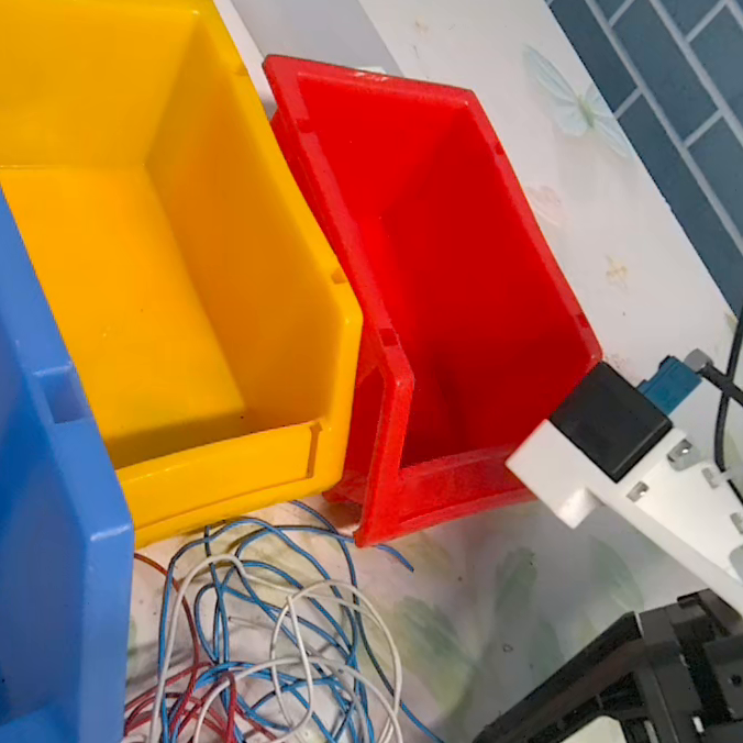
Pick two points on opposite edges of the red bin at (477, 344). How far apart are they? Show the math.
Actual size ≈ 18.1 cm
Opposite edges: (412, 80), (479, 510)
Size in the image = √((479 − 412)² + (510 − 80)²) = 435 px
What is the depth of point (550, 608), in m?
0.35
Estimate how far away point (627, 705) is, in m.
0.21
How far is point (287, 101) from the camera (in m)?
0.28
